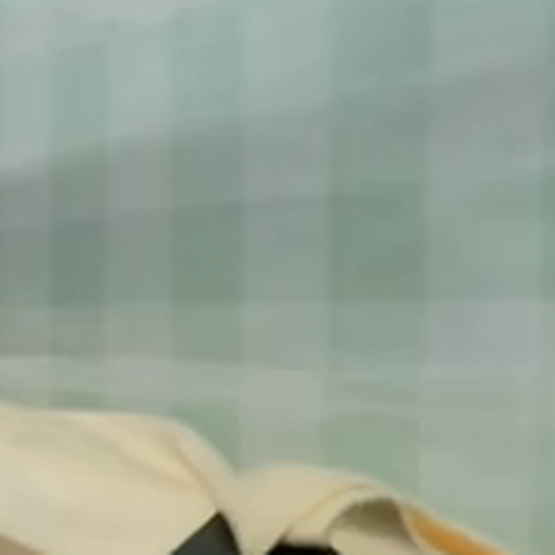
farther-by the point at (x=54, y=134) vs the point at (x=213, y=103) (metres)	0.059
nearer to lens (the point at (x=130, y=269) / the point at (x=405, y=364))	point at (x=405, y=364)
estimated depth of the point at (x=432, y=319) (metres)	0.292
